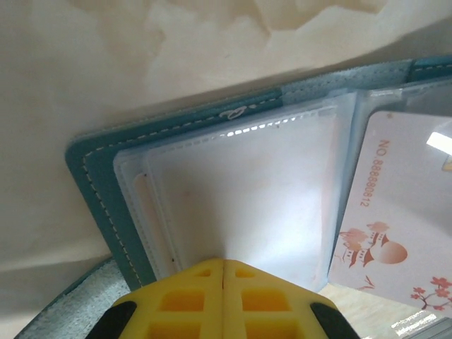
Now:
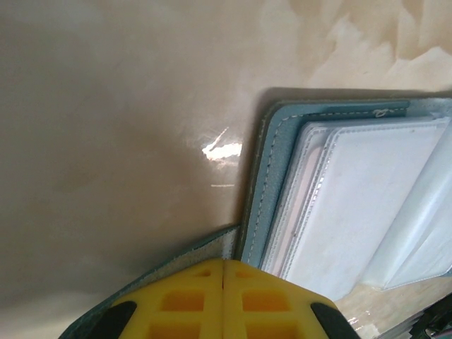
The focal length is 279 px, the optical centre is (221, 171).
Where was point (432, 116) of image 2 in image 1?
[352, 90]
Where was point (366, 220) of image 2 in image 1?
[301, 219]
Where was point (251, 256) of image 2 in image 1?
[155, 268]
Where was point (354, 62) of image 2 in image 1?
[203, 47]
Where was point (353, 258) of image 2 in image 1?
[306, 261]
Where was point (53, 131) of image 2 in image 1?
out of view
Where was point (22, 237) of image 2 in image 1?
out of view
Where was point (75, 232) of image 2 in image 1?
out of view
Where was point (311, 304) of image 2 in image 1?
on the gripper
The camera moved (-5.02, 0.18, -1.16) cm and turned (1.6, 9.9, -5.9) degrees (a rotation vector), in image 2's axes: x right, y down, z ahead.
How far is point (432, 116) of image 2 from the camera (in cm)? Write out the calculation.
In image 1: (352, 90)
Lens distortion: small
Corrected for the turn = (352, 90) rotated by (-1.6, -9.9, 5.9) degrees = (303, 114)
Parallax in x = 303 − 432 = -129 px
Pixels from centre = 303 − 221 = 82 px
Depth = (focal length × move right − pixels from centre × move ahead) / parallax = (279 × (-5.02) − 82 × (-1.16)) / (-129) = (-1400.58 − (-95.12)) / (-129) = -1305.46 / (-129) = 10.1 cm
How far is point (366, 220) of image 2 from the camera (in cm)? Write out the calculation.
In image 1: (301, 219)
Lens distortion: small
Corrected for the turn = (301, 219) rotated by (-1.6, -9.9, 5.9) degrees = (246, 231)
Parallax in x = 246 − 366 = -120 px
Pixels from centre = 246 − 221 = 25 px
Depth = (focal length × move right − pixels from centre × move ahead) / parallax = (279 × (-5.02) − 25 × (-1.16)) / (-120) = (-1400.58 − (-29)) / (-120) = -1371.58 / (-120) = 11.4 cm
